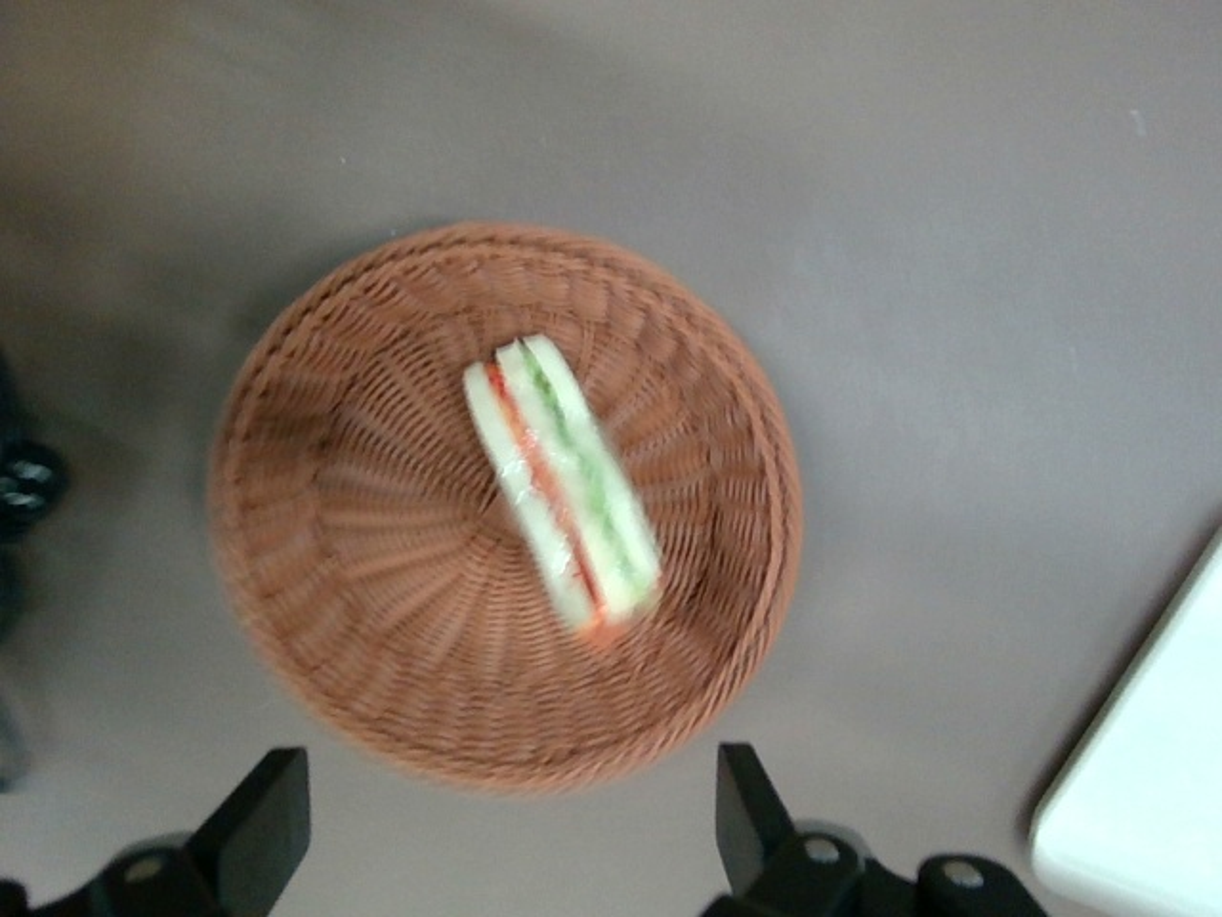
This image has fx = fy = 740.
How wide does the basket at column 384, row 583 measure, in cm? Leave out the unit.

28.8

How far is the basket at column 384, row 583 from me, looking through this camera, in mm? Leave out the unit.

410

